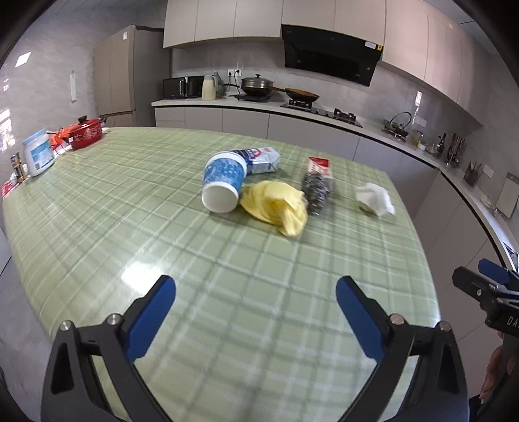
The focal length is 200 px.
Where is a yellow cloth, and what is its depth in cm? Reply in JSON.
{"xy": [276, 206], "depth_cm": 25.8}
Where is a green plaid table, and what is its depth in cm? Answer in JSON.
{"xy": [136, 208], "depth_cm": 28.4}
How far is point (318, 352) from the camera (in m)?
0.150
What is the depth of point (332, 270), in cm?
22.5
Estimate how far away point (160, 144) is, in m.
0.500
